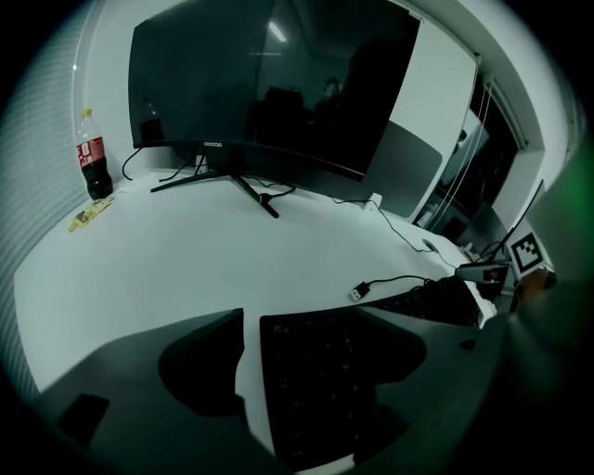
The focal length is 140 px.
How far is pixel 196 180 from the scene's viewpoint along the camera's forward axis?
0.303 metres

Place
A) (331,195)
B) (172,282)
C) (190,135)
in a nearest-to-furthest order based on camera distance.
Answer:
(172,282)
(190,135)
(331,195)

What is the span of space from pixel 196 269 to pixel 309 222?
0.207 m

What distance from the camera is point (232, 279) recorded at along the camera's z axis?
15.0 cm

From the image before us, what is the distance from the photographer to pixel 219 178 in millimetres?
352

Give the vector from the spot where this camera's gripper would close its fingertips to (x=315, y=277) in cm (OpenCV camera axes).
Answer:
(1.8, -0.2, 6.8)

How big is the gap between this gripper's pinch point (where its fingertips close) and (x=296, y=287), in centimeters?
5.2

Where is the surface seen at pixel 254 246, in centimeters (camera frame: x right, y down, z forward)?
(-5.8, 1.1, 19.6)

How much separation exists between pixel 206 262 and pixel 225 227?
72 millimetres

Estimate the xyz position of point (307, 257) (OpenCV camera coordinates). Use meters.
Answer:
(0.018, 0.028, 0.202)

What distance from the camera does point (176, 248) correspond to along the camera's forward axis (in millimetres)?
160

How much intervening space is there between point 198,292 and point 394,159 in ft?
1.584

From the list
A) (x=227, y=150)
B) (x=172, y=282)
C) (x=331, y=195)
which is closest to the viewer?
(x=172, y=282)

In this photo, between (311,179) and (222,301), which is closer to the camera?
(222,301)

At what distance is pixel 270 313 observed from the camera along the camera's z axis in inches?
5.20

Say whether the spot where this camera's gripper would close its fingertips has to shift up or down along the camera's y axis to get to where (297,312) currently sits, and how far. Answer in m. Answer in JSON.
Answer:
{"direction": "down", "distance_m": 0.025}

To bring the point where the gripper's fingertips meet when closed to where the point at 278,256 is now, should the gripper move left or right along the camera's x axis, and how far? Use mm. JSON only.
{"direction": "left", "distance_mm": 31}

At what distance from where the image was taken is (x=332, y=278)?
182 mm

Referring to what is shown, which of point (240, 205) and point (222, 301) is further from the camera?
point (240, 205)

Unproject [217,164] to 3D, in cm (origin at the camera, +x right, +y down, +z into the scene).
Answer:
(-22.1, -21.1, 34.3)

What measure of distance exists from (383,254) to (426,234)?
0.350 m

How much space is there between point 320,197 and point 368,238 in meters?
0.183

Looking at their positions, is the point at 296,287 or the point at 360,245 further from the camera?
the point at 360,245

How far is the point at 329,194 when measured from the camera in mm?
398

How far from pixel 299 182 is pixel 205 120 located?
27.4 cm

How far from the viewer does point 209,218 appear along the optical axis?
0.220 metres

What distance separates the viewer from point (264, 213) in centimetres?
26.4
